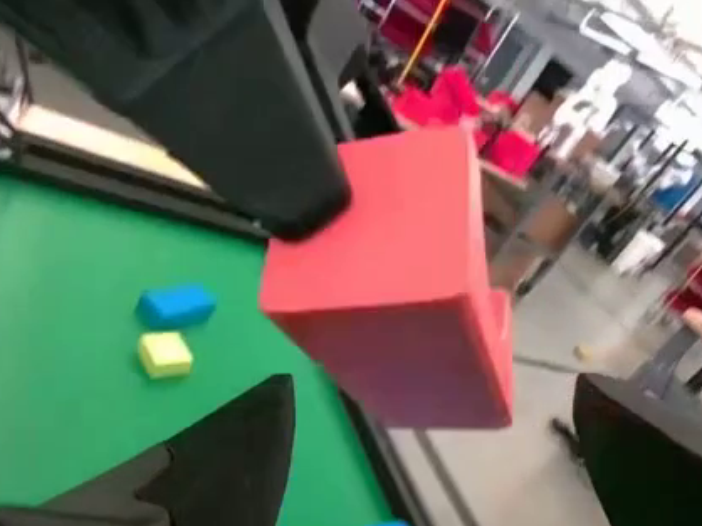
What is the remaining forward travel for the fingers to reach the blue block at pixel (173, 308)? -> 13 inches
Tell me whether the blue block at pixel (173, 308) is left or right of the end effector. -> left
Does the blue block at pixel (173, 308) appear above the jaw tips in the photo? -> yes
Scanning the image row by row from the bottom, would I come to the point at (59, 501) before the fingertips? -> yes
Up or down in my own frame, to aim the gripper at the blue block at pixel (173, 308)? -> down
